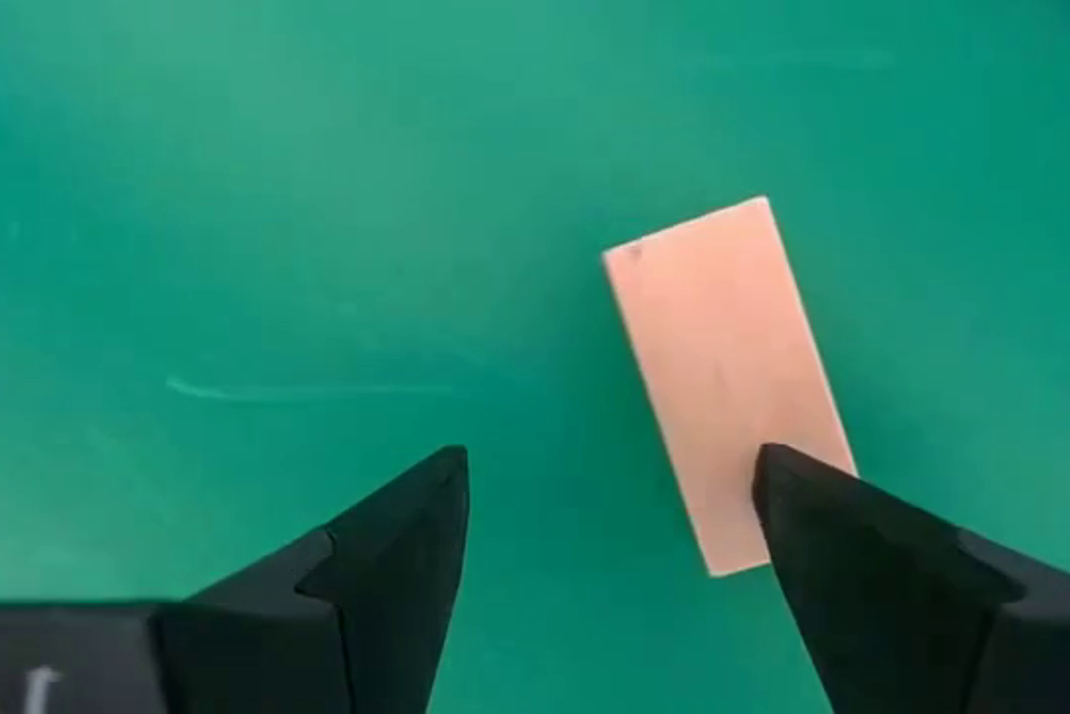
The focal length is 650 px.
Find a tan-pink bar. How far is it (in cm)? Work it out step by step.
Location: (726, 377)
Opposite edges: (653, 416), (819, 361)
Apparent size = √((819 − 653)² + (416 − 361)²) = 175 px
Real size ≈ 3.2 cm
Distance = focal length × real size / apparent size = 650 × 3.2 / 175 = 11.9 cm
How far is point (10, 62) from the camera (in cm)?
13.9
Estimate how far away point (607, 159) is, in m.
0.130
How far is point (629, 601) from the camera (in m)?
0.135
